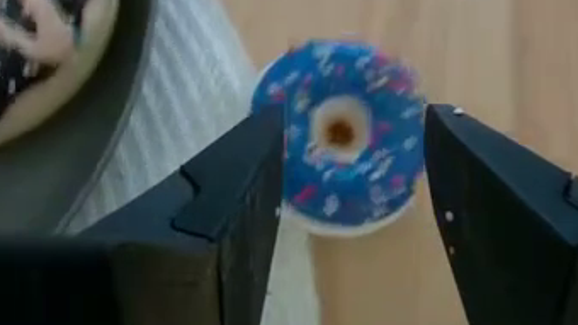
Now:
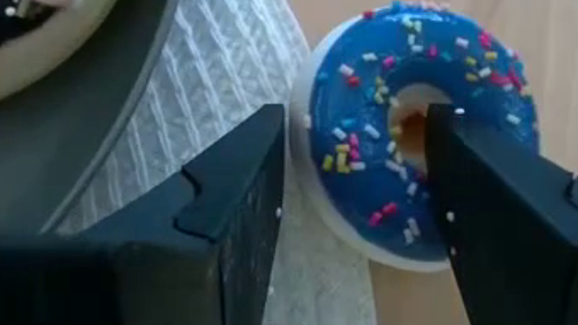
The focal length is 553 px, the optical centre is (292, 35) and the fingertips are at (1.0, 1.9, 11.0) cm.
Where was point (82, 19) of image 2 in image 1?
[78, 72]
